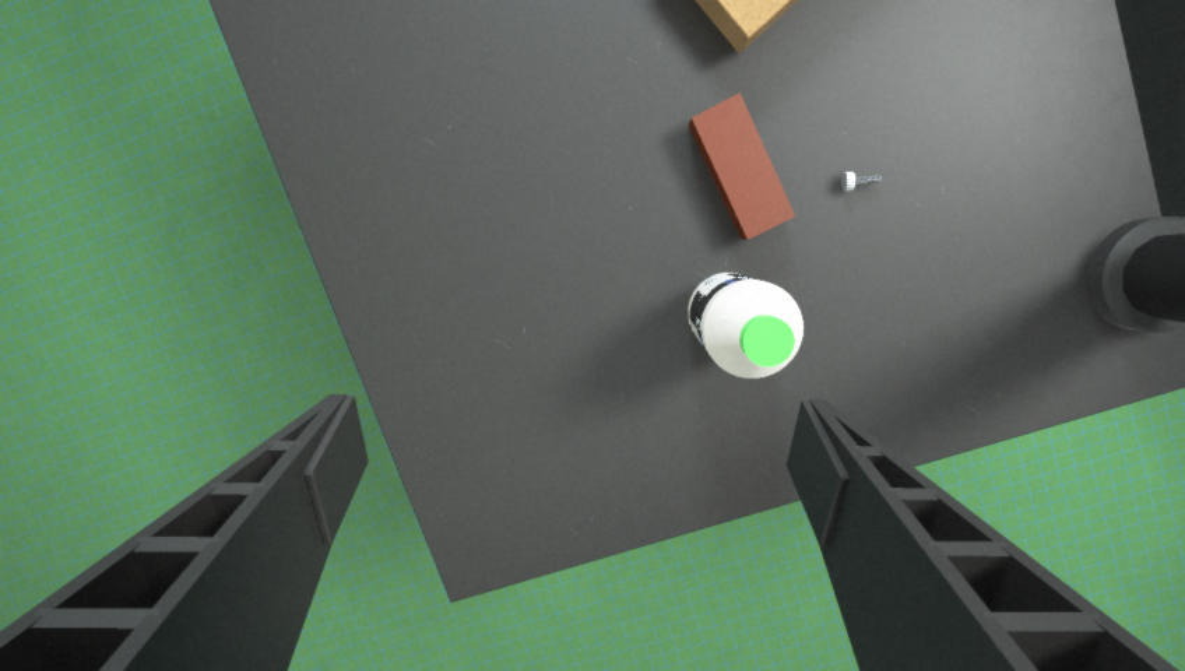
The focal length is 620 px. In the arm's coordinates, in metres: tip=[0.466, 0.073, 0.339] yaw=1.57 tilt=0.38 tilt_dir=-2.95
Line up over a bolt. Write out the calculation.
Bolt: pixel (853, 181)
Spot straight below the gripper: (617, 281)
Error right in the image ≈ 0.182 m
Error up in the image ≈ 0.083 m
Image right, in the arm's axes = (cos(yaw), sin(yaw)) = (cos(1.57), sin(1.57)) = (0.001, 1.000)
Image up, in the arm's axes = (-sin(yaw), cos(yaw)) = (-1.000, 0.001)
Move = error right × image right + error up × image up = 0.182 × (0.001, 1.000) + 0.083 × (-1.000, 0.001) = (-0.083, 0.182) m
Goal = tip + move = (0.466, 0.073) + (-0.083, 0.182) = (0.383, 0.255) m
Length of the move = √((-0.083)² + 0.182²) = 0.200 m
Lined up already (within 0.02 m)? 0.200 ≥ 0.02, so no
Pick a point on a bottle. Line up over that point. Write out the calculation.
Bottle: pixel (745, 325)
Spot straight below the gripper: (617, 281)
Error right in the image ≈ 0.080 m
Error up in the image ≈ -0.015 m
Image right, in the arm's axes = (cos(yaw), sin(yaw)) = (cos(1.57), sin(1.57)) = (0.001, 1.000)
Image up, in the arm's axes = (-sin(yaw), cos(yaw)) = (-1.000, 0.001)
Move = error right × image right + error up × image up = 0.080 × (0.001, 1.000) + (-0.015) × (-1.000, 0.001) = (0.015, 0.080) m
Goal = tip + move = (0.466, 0.073) + (0.015, 0.080) = (0.481, 0.153) m
Length of the move = √(0.015² + 0.080²) = 0.081 m
Lined up already (within 0.02 m)? 0.081 ≥ 0.02, so no
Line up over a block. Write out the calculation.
Block: pixel (741, 168)
Spot straight below the gripper: (617, 281)
Error right in the image ≈ 0.093 m
Error up in the image ≈ 0.090 m
Image right, in the arm's axes = (cos(yaw), sin(yaw)) = (cos(1.57), sin(1.57)) = (0.001, 1.000)
Image up, in the arm's axes = (-sin(yaw), cos(yaw)) = (-1.000, 0.001)
Move = error right × image right + error up × image up = 0.093 × (0.001, 1.000) + 0.090 × (-1.000, 0.001) = (-0.090, 0.093) m
Goal = tip + move = (0.466, 0.073) + (-0.090, 0.093) = (0.376, 0.166) m
Length of the move = √((-0.090)² + 0.093²) = 0.129 m
Lined up already (within 0.02 m)? 0.129 ≥ 0.02, so no
